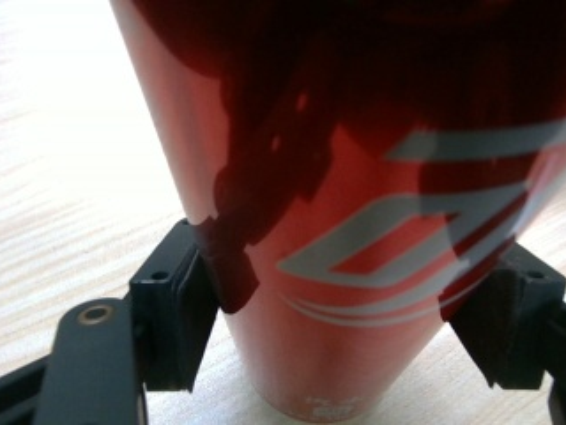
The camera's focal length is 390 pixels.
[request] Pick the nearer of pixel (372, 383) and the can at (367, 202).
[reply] the can at (367, 202)
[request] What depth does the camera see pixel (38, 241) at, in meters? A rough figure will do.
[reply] about 0.18 meters
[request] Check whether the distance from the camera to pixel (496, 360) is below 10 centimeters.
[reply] yes
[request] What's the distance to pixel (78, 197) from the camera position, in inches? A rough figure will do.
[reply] about 8 inches
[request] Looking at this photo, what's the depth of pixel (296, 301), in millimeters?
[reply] about 62 millimeters
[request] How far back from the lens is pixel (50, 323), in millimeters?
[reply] about 158 millimeters
